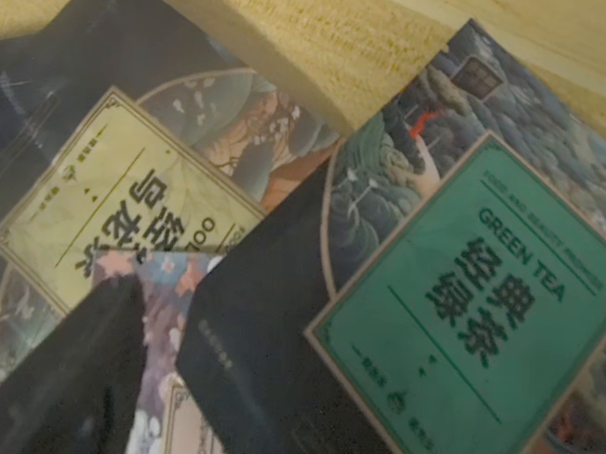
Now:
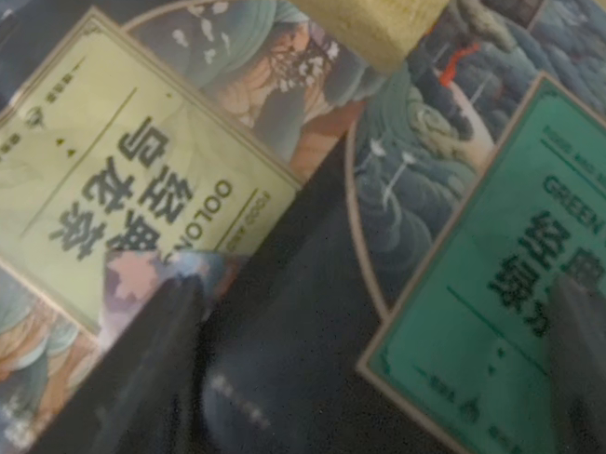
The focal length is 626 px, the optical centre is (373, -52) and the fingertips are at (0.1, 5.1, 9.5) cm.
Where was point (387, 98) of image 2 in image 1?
[364, 139]
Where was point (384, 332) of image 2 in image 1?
[330, 308]
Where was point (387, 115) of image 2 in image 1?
[363, 152]
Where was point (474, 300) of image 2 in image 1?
[411, 303]
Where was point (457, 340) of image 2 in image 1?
[393, 334]
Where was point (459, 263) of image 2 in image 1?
[400, 267]
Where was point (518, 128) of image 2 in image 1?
[462, 169]
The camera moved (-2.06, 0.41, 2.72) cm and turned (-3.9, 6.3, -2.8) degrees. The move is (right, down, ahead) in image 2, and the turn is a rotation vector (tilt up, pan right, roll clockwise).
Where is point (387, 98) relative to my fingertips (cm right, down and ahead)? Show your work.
Same point in image 1: (364, 139)
Lens distortion: small
Without the rotation = (364, 139) rotated by (3.9, -6.3, 2.8) degrees = (287, 92)
Shift in x = 287 - 387 = -100 px
Pixels from centre = 287 - 373 = -86 px
Depth = (focal length * move right - pixels from centre * move ahead) / shift = (626 * (-2.06) - (-86) * 2.72) / (-100) = (-1289.56 - (-233.92)) / (-100) = -1055.64 / (-100) = 10.6 cm
Right of the camera = (x - centre x) * depth / focal length = (387 - 373) * 10.6 / 626 = 0.2 cm
Down from the camera = (y - centre y) * depth / focal length = (98 - (-52)) * 10.6 / 626 = 2.5 cm
Offset = (right, down, depth) - fingertips = (0.2, 2.5, 10.6) - (0.1, 5.1, 9.5) = (0.1, -2.6, 1.1) cm
Between the fingers? no
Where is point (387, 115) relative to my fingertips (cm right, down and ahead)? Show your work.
Same point in image 1: (363, 152)
Lens distortion: small
Without the rotation = (363, 152) rotated by (3.9, -6.3, 2.8) degrees = (286, 105)
Shift in x = 286 - 387 = -101 px
Pixels from centre = 286 - 373 = -87 px
Depth = (focal length * move right - pixels from centre * move ahead) / shift = (626 * (-2.06) - (-87) * 2.72) / (-101) = (-1289.56 - (-236.64)) / (-101) = -1052.92 / (-101) = 10.4 cm
Right of the camera ~ 0.2 cm
Down from the camera ~ 2.6 cm
Offset = (right, down, depth) - fingertips = (0.2, 2.6, 10.4) - (0.1, 5.1, 9.5) = (0.1, -2.5, 0.9) cm
Between the fingers? no
